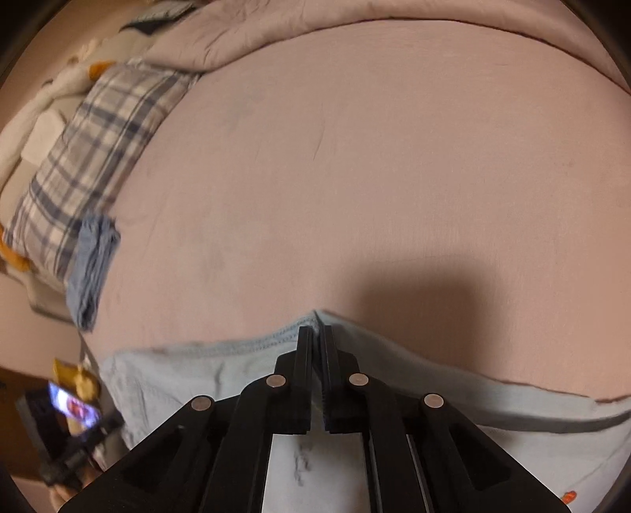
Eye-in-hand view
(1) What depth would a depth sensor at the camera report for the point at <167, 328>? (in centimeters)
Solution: Approximately 19.2 cm
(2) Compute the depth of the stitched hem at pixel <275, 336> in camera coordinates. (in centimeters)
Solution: Approximately 14.1 cm
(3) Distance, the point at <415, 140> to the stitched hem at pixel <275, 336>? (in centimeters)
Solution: Approximately 16.5 cm
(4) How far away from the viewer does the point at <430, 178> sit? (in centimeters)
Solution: Approximately 13.5 cm
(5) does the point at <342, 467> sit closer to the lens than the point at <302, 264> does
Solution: Yes
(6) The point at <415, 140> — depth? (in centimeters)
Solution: Approximately 14.8 cm
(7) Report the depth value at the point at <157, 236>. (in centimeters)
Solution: Approximately 25.1 cm
